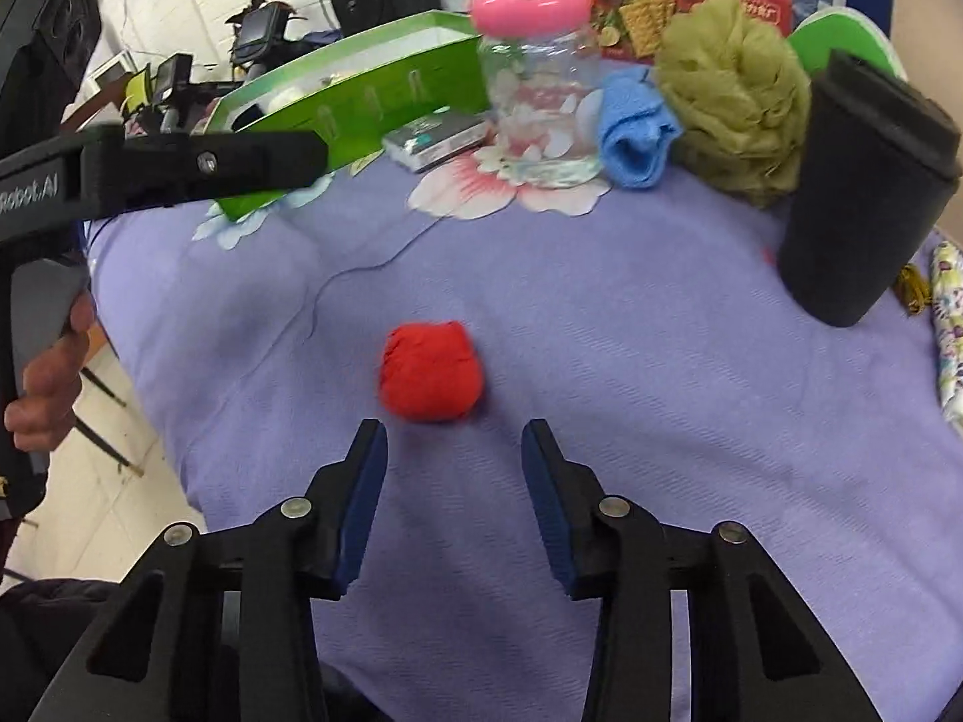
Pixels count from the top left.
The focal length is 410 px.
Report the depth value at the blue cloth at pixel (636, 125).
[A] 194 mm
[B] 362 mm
A
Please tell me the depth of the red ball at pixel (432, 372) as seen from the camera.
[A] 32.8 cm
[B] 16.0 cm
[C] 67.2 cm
B
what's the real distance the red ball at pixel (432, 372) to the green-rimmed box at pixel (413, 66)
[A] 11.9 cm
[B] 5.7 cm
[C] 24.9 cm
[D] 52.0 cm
C
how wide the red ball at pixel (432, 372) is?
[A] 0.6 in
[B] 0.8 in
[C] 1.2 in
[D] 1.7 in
D
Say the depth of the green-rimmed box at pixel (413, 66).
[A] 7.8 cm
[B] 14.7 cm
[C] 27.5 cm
C
